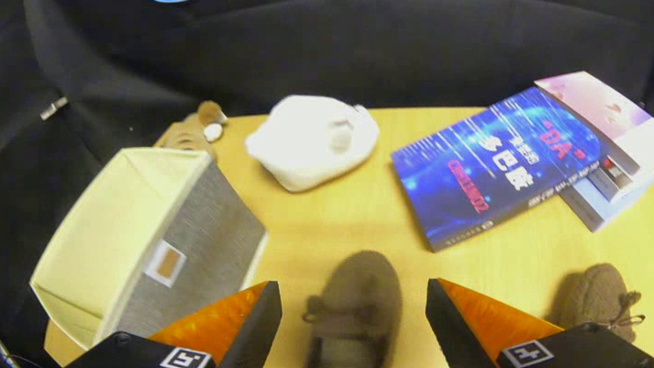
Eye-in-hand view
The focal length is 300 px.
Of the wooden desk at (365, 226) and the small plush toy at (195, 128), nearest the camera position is the wooden desk.
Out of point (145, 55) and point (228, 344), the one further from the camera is point (145, 55).
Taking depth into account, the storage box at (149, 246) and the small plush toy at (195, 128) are 45 cm apart.
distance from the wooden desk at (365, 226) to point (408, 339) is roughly 18 cm
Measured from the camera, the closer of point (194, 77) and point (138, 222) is point (138, 222).
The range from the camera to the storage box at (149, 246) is 22 cm.
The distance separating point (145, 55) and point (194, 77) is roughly 17 cm.
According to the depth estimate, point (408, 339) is 27 cm from the camera.
